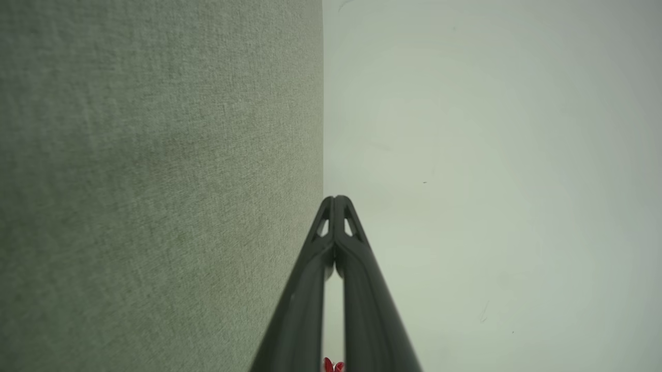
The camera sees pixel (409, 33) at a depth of 37 cm.
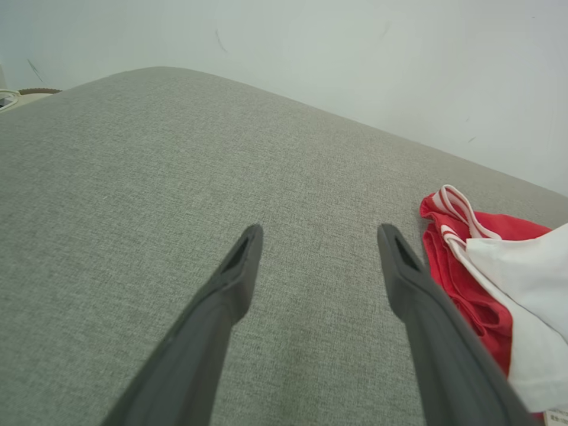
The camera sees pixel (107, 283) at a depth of 17 cm.
